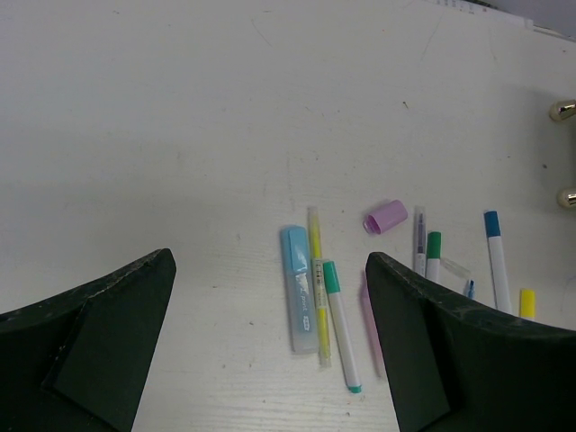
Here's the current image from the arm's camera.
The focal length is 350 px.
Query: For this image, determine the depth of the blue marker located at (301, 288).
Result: roughly 33.1 cm
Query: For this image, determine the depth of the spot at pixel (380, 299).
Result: roughly 13.0 cm
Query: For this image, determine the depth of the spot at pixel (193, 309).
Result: roughly 31.4 cm
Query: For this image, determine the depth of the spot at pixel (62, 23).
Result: roughly 35.2 cm
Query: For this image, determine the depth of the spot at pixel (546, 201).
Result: roughly 43.9 cm
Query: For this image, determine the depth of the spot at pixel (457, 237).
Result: roughly 39.6 cm
